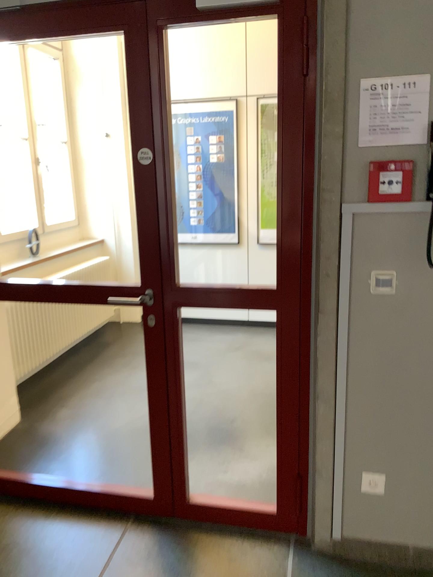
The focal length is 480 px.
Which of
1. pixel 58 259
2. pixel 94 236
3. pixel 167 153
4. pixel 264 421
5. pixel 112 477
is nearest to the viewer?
pixel 167 153

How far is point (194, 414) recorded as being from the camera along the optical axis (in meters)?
3.08

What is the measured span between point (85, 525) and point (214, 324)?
2.84 metres

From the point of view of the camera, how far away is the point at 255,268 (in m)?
4.61

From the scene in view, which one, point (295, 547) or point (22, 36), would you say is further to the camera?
point (295, 547)

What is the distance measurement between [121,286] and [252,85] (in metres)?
2.87

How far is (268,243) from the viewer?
14.9 feet

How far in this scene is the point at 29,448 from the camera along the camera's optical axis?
2766 mm

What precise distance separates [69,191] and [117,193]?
18.3 inches

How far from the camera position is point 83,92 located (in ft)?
14.9

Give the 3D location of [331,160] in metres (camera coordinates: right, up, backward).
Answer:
(0.39, 0.41, -1.60)

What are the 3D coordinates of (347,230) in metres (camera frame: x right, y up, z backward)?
(0.46, 0.18, -1.69)

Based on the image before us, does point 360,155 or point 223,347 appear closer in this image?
point 360,155

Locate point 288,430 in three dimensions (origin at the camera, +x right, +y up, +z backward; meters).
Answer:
(0.30, -0.60, -1.97)

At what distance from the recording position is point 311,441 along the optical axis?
1.93 m

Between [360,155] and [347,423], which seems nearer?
[360,155]

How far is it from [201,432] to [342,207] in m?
1.76

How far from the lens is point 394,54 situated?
1.52 m

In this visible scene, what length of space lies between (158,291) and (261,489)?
1.19 m

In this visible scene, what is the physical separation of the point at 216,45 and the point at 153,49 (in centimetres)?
282

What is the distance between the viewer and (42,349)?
145 inches

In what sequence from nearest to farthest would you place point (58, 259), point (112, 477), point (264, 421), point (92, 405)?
point (112, 477) → point (264, 421) → point (92, 405) → point (58, 259)

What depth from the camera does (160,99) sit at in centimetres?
178
